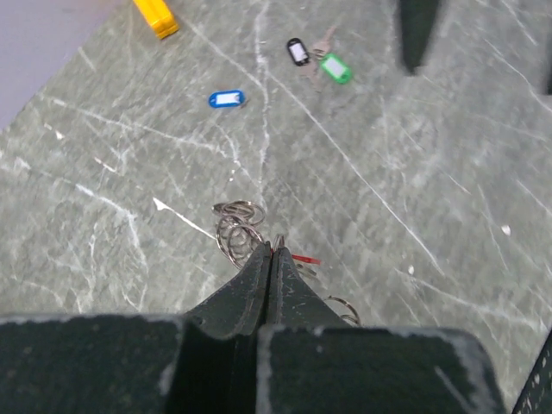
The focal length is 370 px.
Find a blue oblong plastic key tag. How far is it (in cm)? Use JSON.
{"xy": [226, 98], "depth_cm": 48.4}
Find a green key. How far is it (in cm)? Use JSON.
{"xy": [335, 68], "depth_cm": 47.3}
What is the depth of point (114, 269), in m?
0.43
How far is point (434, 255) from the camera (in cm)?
38.3
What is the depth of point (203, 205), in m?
0.44
